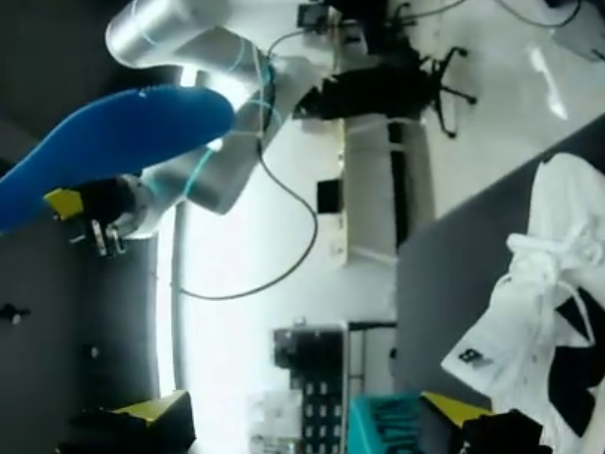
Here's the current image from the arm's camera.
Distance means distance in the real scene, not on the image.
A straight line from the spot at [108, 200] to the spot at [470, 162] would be 2.0 metres long.
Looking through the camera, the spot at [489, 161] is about 1.6 metres away.
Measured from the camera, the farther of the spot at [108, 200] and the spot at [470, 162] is the spot at [470, 162].
